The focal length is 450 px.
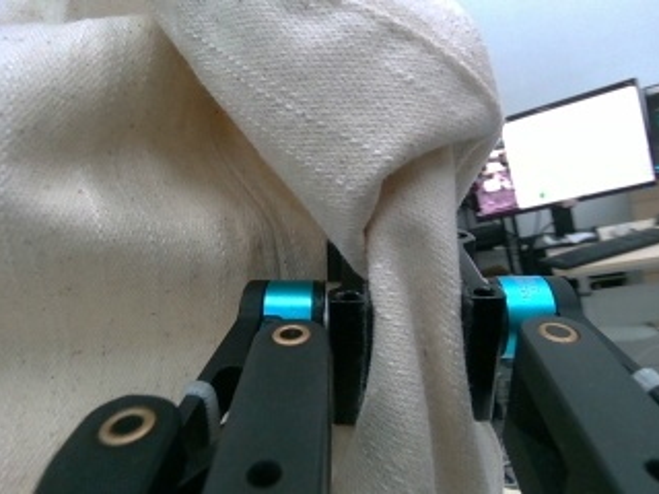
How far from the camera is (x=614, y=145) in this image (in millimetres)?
1521

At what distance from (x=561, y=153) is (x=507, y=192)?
0.763 feet

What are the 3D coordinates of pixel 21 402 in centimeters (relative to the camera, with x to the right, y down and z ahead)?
(-8.5, 4.3, 12.6)

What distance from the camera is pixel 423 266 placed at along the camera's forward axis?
85 mm

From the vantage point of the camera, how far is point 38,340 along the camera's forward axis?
128 millimetres

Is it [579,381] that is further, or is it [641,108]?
[641,108]

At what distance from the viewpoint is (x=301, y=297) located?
0.088 meters

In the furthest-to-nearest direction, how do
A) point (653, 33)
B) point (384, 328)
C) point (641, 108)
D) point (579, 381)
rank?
point (653, 33) > point (641, 108) > point (384, 328) > point (579, 381)

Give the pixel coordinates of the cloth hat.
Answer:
(169, 175)

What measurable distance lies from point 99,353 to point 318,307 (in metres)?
0.079

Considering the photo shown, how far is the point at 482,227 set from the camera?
3.229m

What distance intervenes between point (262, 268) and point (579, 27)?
2.800m

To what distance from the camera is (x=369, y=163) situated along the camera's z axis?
0.083m

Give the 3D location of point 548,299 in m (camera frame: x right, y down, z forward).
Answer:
(0.042, 0.010, 0.084)

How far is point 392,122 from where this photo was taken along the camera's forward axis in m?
0.083

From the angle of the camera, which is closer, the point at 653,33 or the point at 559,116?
the point at 559,116

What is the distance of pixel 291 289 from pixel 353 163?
2.8cm

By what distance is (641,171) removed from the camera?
1499mm
